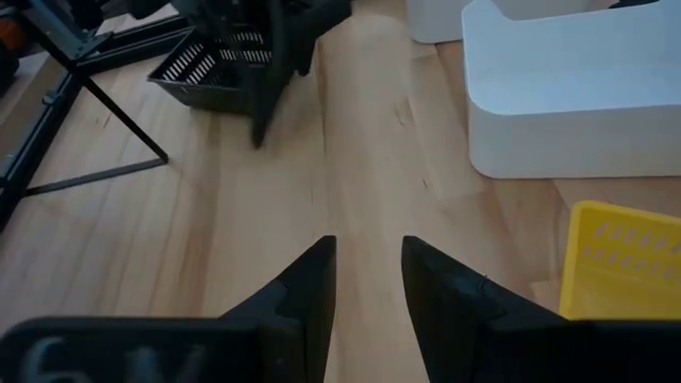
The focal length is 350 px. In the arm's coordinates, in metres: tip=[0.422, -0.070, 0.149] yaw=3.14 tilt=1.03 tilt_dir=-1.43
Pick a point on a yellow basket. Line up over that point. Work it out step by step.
Yellow basket: pixel (623, 259)
Spot straight below the gripper: (413, 361)
Error right in the image ~ 0.139 m
Error up in the image ~ 0.047 m
Image right, in the arm's axes = (cos(yaw), sin(yaw)) = (cos(3.14), sin(3.14)) = (-1.000, 0.002)
Image up, in the arm's axes = (-sin(yaw), cos(yaw)) = (-0.002, -1.000)
Move = error right * image right + error up * image up = 0.139 * (-1.000, 0.002) + 0.047 * (-0.002, -1.000) = (-0.139, -0.047) m
New position = tip + move = (0.422, -0.070) + (-0.139, -0.047) = (0.283, -0.117) m
Distance to move = sqrt((-0.139)**2 + (-0.047)**2) = 0.147 m
Already lined up (within 0.02 m)? 0.147 >= 0.02, so no
